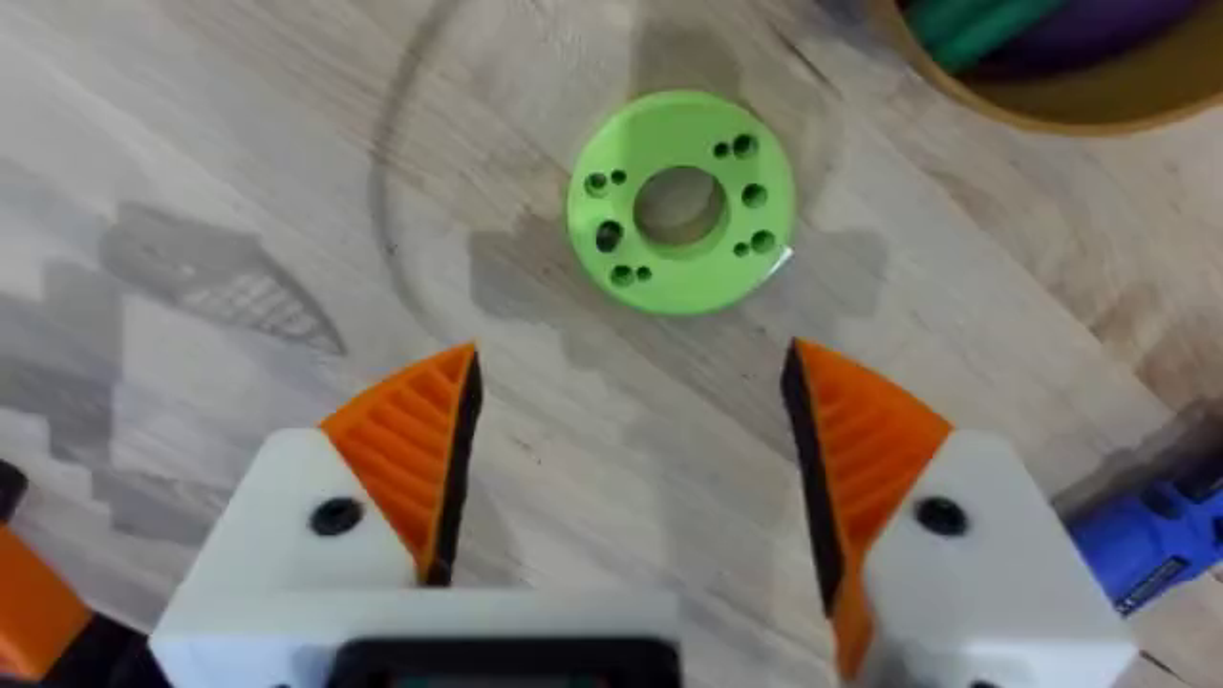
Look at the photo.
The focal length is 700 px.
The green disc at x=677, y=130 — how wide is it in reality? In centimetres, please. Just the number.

8.7

